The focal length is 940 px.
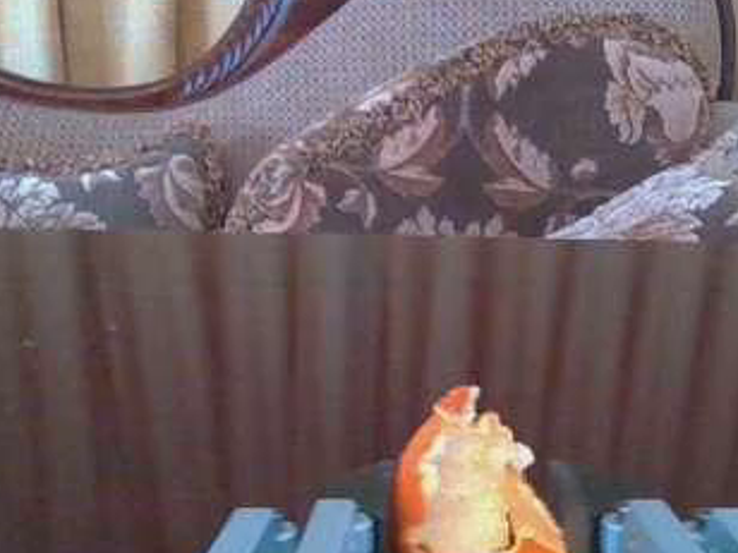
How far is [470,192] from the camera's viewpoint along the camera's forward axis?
1345 mm

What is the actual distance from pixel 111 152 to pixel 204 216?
192 millimetres

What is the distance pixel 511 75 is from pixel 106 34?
1.143 metres

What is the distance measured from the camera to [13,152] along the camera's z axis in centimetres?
148.7

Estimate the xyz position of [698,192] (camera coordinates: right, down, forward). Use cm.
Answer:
(38.8, -9.9, 107.7)

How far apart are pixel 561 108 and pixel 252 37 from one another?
1.846 feet

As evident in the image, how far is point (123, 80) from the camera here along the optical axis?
2147 millimetres

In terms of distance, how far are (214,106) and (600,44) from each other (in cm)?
64.2

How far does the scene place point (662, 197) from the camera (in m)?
1.113

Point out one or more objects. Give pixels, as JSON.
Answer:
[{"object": "reddish-orange scrap", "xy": [468, 477]}]

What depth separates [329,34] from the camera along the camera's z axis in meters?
1.560

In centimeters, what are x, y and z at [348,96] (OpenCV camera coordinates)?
(-2.9, -28.9, 151.5)

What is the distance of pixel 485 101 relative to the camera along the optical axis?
4.388 feet

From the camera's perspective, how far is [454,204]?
134.6 cm

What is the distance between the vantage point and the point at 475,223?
4.398 ft
